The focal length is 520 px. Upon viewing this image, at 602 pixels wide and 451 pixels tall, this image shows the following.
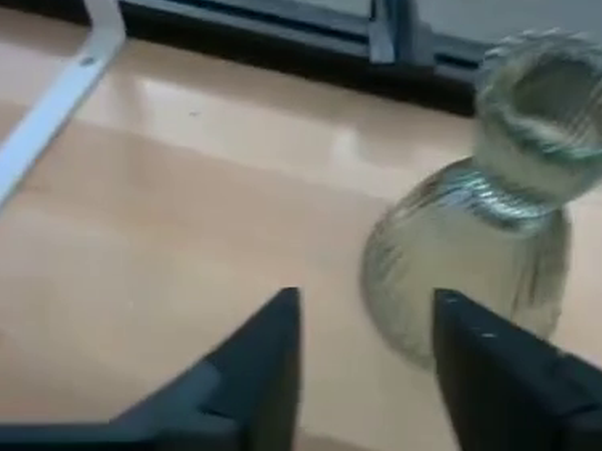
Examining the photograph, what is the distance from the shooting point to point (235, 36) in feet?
0.738

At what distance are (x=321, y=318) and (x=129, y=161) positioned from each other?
99 millimetres

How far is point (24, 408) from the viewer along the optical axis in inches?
6.22

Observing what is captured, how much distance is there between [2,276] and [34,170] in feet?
0.149

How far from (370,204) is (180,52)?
0.115 m

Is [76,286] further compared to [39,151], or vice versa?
[39,151]

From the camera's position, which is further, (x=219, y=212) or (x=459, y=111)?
(x=459, y=111)

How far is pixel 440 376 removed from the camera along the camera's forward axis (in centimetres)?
9.8

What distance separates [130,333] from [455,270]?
0.105 metres

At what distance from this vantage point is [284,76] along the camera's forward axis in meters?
0.232

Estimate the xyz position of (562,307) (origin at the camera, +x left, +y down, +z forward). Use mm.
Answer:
(-87, 27, 167)

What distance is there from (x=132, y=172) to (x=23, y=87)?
0.070 m

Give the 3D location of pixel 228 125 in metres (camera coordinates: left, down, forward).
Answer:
(0.030, -0.041, 0.217)

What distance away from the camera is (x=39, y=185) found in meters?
0.201

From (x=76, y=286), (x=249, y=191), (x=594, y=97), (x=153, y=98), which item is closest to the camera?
(x=594, y=97)

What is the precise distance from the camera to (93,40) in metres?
0.238

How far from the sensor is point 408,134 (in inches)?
8.51

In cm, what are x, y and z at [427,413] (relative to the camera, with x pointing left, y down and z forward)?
(-3.9, 5.8, 15.7)

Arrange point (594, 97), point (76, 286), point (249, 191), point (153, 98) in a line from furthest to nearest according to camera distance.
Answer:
point (153, 98) > point (249, 191) > point (76, 286) > point (594, 97)

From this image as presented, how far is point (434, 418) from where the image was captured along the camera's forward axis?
157mm

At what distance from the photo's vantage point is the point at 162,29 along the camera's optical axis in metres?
0.238

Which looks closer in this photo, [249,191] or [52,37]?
[249,191]

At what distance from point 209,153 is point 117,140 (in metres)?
0.038
